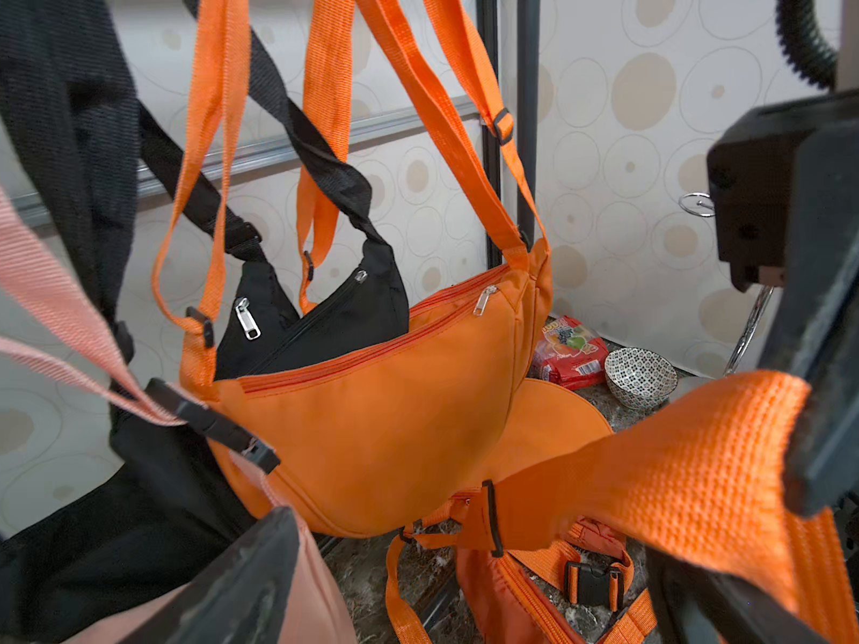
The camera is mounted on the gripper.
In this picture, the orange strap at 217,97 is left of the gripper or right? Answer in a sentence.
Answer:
Relative to the end effector, the orange strap at 217,97 falls on the left.
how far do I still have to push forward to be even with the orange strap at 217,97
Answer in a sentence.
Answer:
The along-axis distance from the fingertips to the orange strap at 217,97 works out to 14.0 cm.
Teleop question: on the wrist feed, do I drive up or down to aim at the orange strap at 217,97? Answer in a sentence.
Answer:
In the camera picture, the jaws need to travel toward the orange strap at 217,97 by going up.
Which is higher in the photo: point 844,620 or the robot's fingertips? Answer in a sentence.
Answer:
In the photo, the robot's fingertips appear higher than point 844,620.
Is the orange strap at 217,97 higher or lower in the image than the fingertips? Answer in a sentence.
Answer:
The orange strap at 217,97 is higher in the image.
